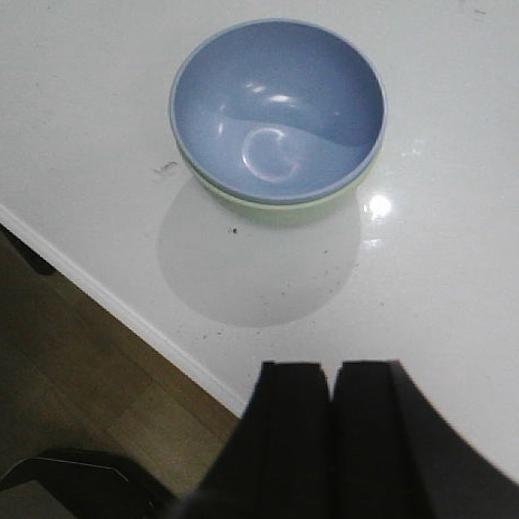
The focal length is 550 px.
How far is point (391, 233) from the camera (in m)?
0.39
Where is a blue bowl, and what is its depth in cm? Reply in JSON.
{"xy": [278, 111], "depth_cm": 39.9}
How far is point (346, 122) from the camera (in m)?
0.38
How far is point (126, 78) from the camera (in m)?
0.44
